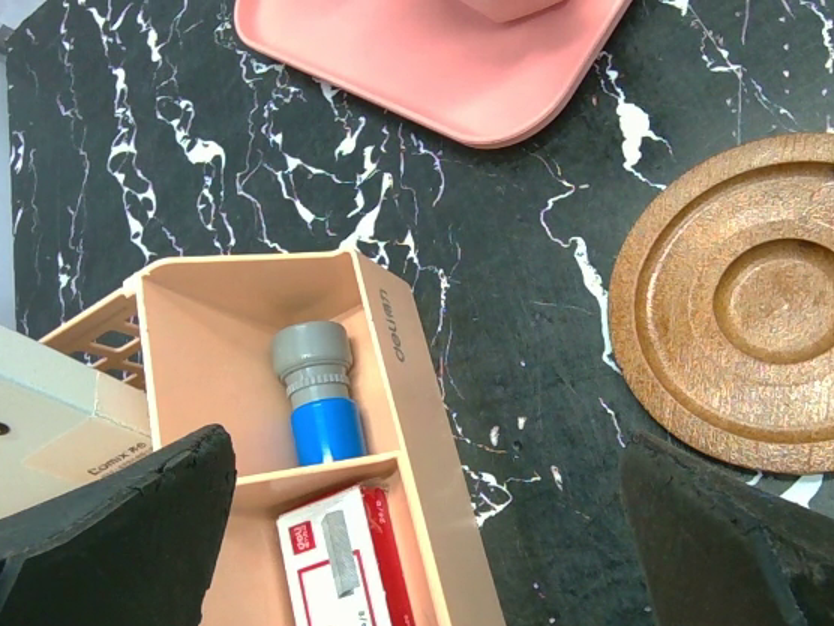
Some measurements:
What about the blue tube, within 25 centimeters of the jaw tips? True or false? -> true
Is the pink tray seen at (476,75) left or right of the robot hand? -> right
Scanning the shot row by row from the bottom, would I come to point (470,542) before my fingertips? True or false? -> true
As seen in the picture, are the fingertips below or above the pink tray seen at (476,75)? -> below
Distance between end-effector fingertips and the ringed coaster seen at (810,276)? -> about 13.9 centimeters
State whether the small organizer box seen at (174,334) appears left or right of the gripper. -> left
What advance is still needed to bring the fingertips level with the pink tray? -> about 19.6 centimeters
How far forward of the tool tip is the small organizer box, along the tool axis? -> about 7.3 centimeters
